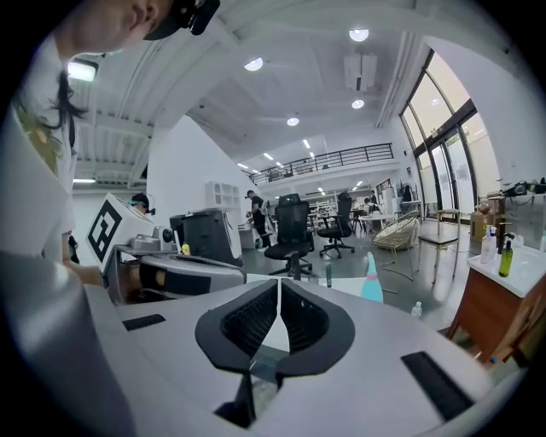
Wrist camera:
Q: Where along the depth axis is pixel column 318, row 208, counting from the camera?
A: It's roughly 6.109 m from the lens.
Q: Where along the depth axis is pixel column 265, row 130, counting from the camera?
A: It's roughly 5.419 m from the lens.
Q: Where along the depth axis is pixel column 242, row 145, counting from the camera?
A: It's roughly 6.454 m from the lens.
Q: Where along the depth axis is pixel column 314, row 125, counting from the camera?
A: It's roughly 5.083 m from the lens.
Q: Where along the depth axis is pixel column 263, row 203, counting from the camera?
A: It's roughly 2.879 m from the lens.
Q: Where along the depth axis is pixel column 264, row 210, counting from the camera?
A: It's roughly 2.900 m from the lens.
